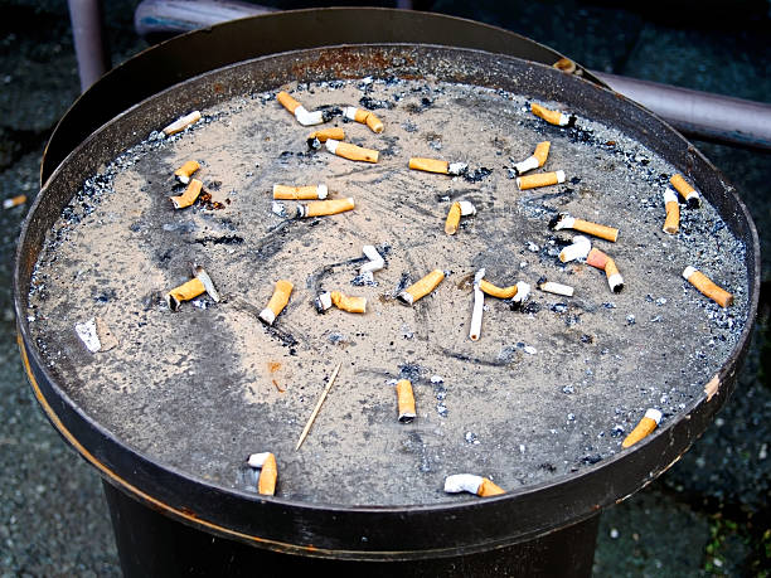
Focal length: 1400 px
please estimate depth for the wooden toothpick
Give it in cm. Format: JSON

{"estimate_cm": 72.9}

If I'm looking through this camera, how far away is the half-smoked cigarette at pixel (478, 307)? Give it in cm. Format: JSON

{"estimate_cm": 77.3}

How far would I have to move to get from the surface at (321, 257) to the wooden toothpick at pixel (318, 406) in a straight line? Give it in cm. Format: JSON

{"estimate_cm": 11.4}

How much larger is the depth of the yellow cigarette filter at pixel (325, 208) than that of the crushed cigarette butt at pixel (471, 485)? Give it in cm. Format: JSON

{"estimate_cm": 14.9}

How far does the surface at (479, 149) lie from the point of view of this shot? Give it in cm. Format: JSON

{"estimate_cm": 89.6}

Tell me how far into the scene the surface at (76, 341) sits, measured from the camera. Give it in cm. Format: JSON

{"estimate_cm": 75.7}

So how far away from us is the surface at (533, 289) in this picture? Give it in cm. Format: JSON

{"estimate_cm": 79.7}

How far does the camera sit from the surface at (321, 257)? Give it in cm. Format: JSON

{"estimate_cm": 81.1}

